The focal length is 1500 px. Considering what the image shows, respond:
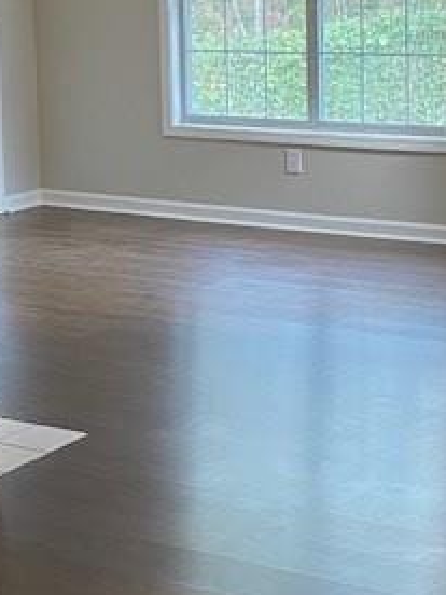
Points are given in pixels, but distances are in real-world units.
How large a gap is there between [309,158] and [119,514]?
391 centimetres

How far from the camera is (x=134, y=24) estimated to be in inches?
316

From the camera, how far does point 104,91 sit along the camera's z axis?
27.0 ft

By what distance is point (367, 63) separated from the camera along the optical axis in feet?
24.2

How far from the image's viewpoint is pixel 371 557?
3.66 meters

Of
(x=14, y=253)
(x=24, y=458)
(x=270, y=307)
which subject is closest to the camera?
(x=24, y=458)

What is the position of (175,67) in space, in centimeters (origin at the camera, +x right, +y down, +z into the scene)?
(-25, -123, 797)

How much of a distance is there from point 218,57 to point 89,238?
47.5 inches

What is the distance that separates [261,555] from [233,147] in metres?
4.38

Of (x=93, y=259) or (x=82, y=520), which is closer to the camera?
(x=82, y=520)

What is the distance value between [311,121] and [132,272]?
4.62 feet

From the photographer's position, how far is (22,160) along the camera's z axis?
8439 millimetres

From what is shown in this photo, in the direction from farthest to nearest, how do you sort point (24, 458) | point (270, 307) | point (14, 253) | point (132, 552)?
point (14, 253) > point (270, 307) > point (24, 458) > point (132, 552)

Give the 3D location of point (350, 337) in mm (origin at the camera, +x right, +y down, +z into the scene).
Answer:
(473, 147, 5627)

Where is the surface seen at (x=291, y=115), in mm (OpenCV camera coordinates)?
(355, -934, 7668)

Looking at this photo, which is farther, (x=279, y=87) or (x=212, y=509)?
(x=279, y=87)

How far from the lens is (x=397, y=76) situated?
728cm

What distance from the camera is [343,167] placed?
7.49 metres

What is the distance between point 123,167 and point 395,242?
174 cm

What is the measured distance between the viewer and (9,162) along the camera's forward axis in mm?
8346

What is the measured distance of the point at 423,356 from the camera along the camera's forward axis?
17.5 ft

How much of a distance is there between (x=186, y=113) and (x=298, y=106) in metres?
0.70

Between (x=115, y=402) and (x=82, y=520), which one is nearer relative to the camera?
(x=82, y=520)
